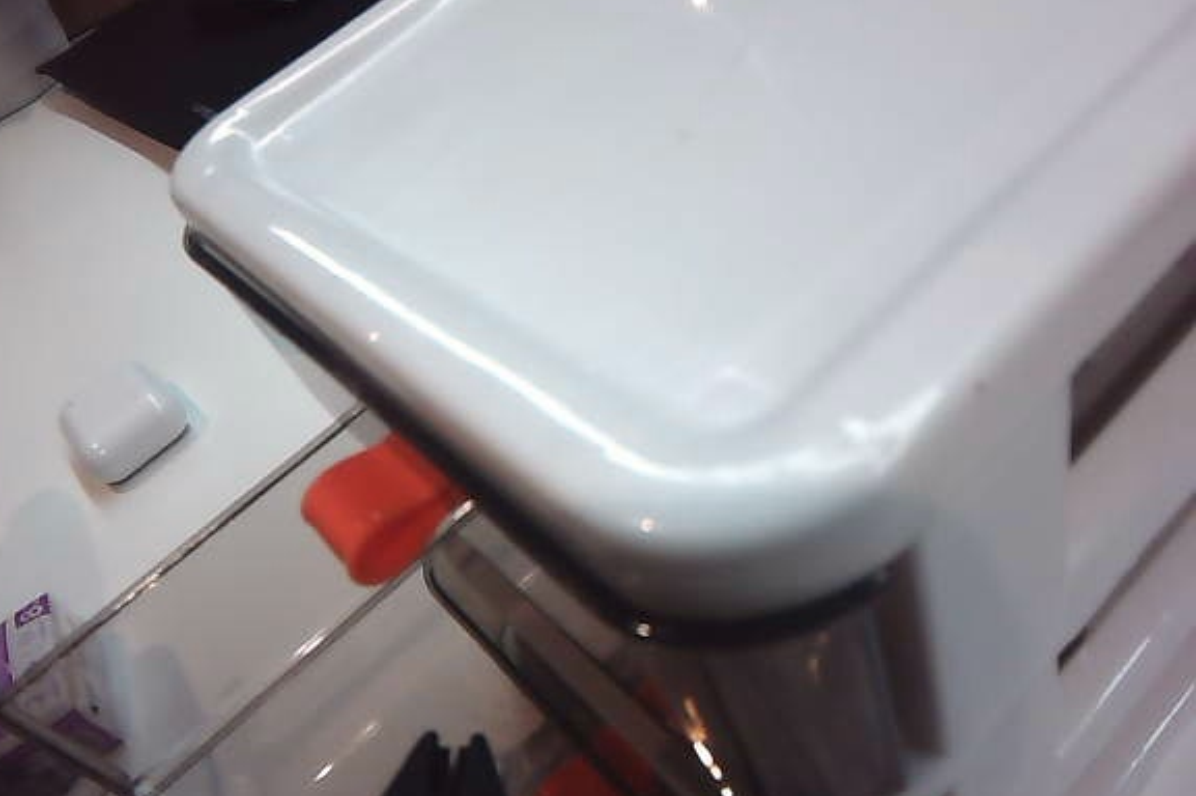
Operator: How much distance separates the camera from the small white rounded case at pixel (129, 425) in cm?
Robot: ~36.9 cm
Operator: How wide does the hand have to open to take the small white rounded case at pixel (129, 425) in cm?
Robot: ~4.7 cm
